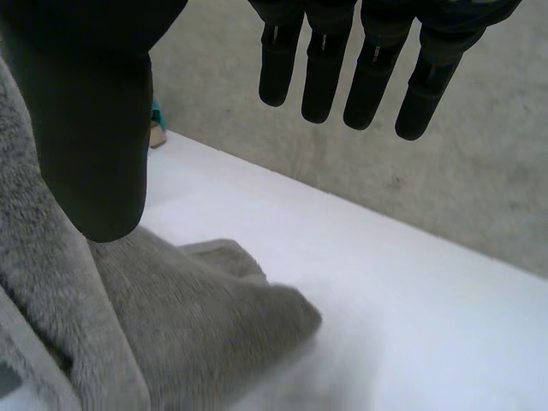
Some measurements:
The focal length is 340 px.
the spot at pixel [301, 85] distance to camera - 0.707 m
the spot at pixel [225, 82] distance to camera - 0.789 m
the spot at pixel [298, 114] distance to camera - 0.727 m
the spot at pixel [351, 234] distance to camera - 0.563 m
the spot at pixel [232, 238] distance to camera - 0.458 m
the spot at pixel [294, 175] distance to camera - 0.765 m
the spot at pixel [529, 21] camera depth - 0.519 m
